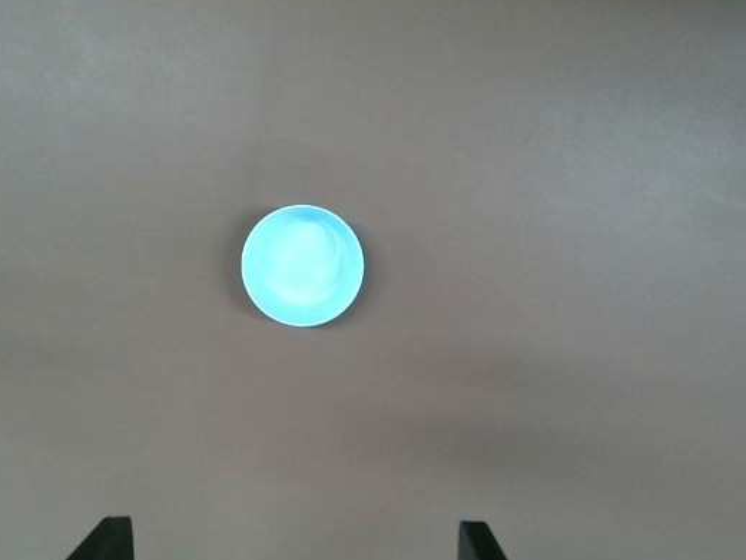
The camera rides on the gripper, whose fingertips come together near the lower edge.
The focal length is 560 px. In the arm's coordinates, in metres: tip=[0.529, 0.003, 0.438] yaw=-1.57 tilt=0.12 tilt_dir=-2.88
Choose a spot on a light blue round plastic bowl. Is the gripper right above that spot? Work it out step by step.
Light blue round plastic bowl: at (302, 264)
Where the gripper would land: (309, 294)
Gap right in the image: about -0.006 m
Gap up in the image: about 0.032 m
Image right, in the arm's axes = (cos(yaw), sin(yaw)) = (cos(-1.57), sin(-1.57)) = (0.001, -1.000)
Image up, in the arm's axes = (-sin(yaw), cos(yaw)) = (1.000, 0.001)
Move = gap right * image right + gap up * image up = -0.006 * (0.001, -1.000) + 0.032 * (1.000, 0.001) = (0.032, 0.006) m
Target = tip + move = (0.529, 0.003) + (0.032, 0.006) = (0.561, 0.009) m
Distance to move = sqrt(0.032^2 + 0.006^2) = 0.033 m
Lined up (within 0.02 m)? 0.033 >= 0.02, so no
